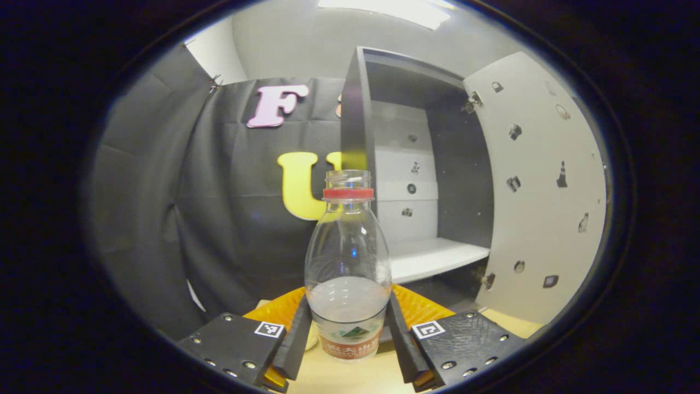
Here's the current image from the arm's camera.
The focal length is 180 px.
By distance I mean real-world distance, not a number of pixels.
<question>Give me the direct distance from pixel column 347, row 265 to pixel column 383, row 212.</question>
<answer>51.8cm</answer>
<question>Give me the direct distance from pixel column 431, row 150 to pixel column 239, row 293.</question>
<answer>109.6cm</answer>
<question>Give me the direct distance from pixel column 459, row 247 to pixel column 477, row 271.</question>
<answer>11.7cm</answer>
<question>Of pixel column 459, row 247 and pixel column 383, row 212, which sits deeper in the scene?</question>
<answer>Pixel column 383, row 212</answer>
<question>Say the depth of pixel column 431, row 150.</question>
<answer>64.8cm</answer>
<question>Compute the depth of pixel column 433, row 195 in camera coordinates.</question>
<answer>63.8cm</answer>
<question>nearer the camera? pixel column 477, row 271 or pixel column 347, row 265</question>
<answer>Pixel column 347, row 265</answer>
